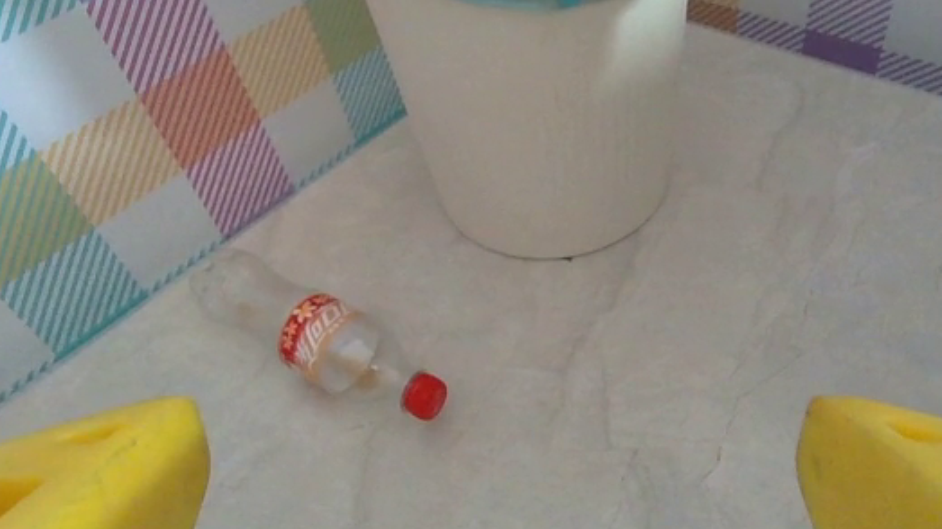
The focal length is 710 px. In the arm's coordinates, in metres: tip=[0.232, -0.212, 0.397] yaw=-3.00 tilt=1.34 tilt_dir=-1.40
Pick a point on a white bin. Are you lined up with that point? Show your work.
White bin: at (539, 112)
Where the gripper would land if it went straight down: below the picture
Offset right in the picture ≈ 0.002 m
Offset up in the picture ≈ 0.354 m
Picture right, in the arm's axes = (cos(yaw), sin(yaw)) = (cos(-3.00), sin(-3.00)) = (-0.990, -0.141)
Picture up, in the arm's axes = (-sin(yaw), cos(yaw)) = (0.141, -0.990)
Move = offset right × picture right + offset up × picture up = 0.002 × (-0.990, -0.141) + 0.354 × (0.141, -0.990) = (0.048, -0.351) m
Target = tip + move = (0.232, -0.212) + (0.048, -0.351) = (0.280, -0.563) m
Length of the move = √(0.048² + (-0.351)²) = 0.354 m
Lined up (within 0.02 m)? 0.354 ≥ 0.02, so no
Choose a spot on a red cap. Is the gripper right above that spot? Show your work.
Red cap: at (424, 398)
Where the gripper would land if it went straight down: below the picture
Offset right in the picture ≈ -0.100 m
Offset up in the picture ≈ 0.224 m
Picture right, in the arm's axes = (cos(yaw), sin(yaw)) = (cos(-3.00), sin(-3.00)) = (-0.990, -0.141)
Picture up, in the arm's axes = (-sin(yaw), cos(yaw)) = (0.141, -0.990)
Move = offset right × picture right + offset up × picture up = -0.100 × (-0.990, -0.141) + 0.224 × (0.141, -0.990) = (0.131, -0.208) m
Target = tip + move = (0.232, -0.212) + (0.131, -0.208) = (0.363, -0.420) m
Length of the move = √(0.131² + (-0.208)²) = 0.246 m
Lined up (within 0.02 m)? 0.246 ≥ 0.02, so no
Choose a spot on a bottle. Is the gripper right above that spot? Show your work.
Bottle: at (335, 344)
Where the gripper would land if it went straight down: below the picture
Offset right in the picture ≈ -0.164 m
Offset up in the picture ≈ 0.265 m
Picture right, in the arm's axes = (cos(yaw), sin(yaw)) = (cos(-3.00), sin(-3.00)) = (-0.990, -0.141)
Picture up, in the arm's axes = (-sin(yaw), cos(yaw)) = (0.141, -0.990)
Move = offset right × picture right + offset up × picture up = -0.164 × (-0.990, -0.141) + 0.265 × (0.141, -0.990) = (0.200, -0.239) m
Target = tip + move = (0.232, -0.212) + (0.200, -0.239) = (0.432, -0.451) m
Length of the move = √(0.200² + (-0.239)²) = 0.312 m
Lined up (within 0.02 m)? 0.312 ≥ 0.02, so no
